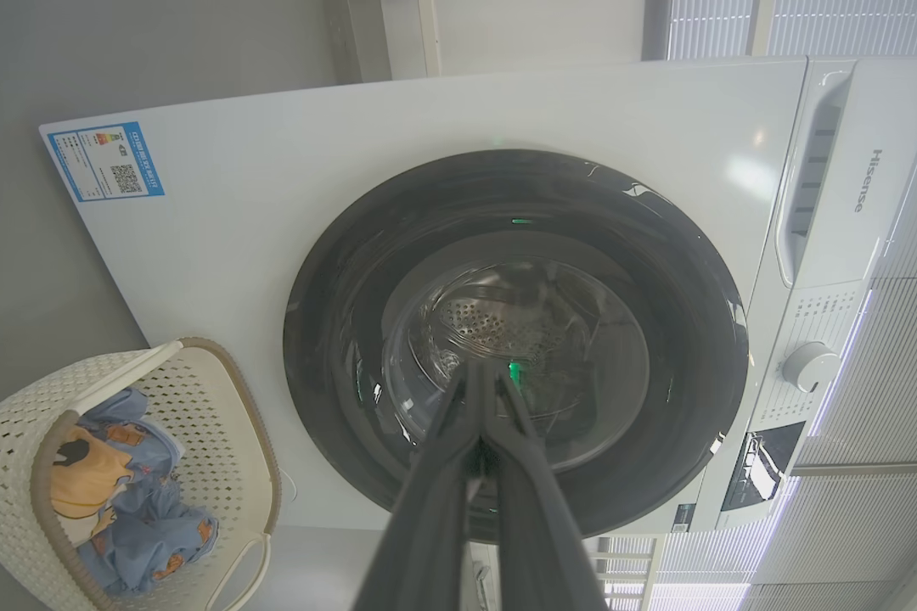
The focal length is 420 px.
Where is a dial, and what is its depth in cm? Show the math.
Position in the image: (808, 365)
Edge pixels: (795, 387), (826, 345)
Size in pixels = √((826 − 795)² + (387 − 345)²) = 52 px
Real size ≈ 5.6 cm
Depth = focal length × real size / size in pixels = 420 × 5.6 / 52 = 45.2 cm
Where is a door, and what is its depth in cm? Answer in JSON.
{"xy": [514, 339], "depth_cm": 48.8}
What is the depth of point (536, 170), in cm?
35.5
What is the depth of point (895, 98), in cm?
34.2
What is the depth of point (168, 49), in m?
0.54
